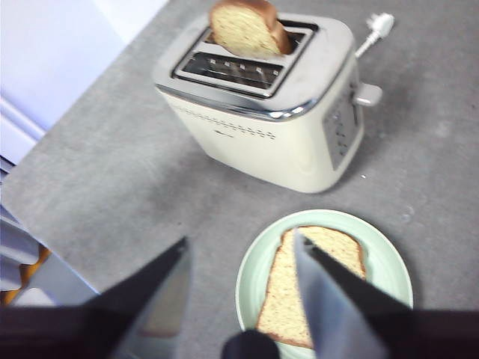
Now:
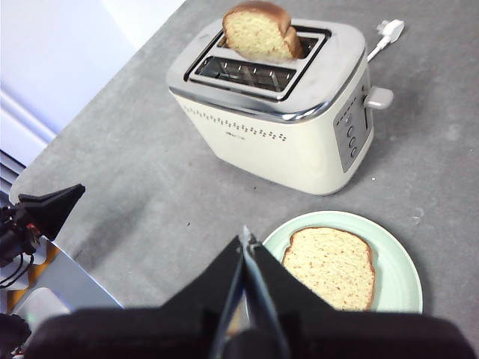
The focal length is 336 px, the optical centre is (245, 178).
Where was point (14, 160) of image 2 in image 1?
[3, 159]
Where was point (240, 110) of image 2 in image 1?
[228, 108]
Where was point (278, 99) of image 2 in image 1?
[266, 96]
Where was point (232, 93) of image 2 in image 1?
[219, 91]
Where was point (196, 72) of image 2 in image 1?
[183, 69]
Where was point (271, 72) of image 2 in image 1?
[258, 69]
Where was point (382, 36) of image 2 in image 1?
[371, 30]
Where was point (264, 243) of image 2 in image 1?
[255, 243]
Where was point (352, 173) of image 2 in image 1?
[342, 171]
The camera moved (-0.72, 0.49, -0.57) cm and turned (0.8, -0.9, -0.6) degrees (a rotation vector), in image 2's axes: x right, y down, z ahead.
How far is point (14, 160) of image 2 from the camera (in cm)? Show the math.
Match in image 1: (3, 159)
Lens distortion: small
Corrected for the turn = (3, 159) rotated by (-0.8, 0.9, 0.6) degrees = (11, 161)
Disparity in x = 11 - 14 = -3 px, too small to triangulate
Depth: about 138.4 cm
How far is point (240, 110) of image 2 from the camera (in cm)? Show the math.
Match in image 1: (228, 108)
Lens distortion: small
Corrected for the turn = (228, 108) rotated by (-0.8, 0.9, 0.6) degrees = (234, 113)
Disparity in x = 234 - 240 = -6 px, too small to triangulate
Depth: about 38.4 cm
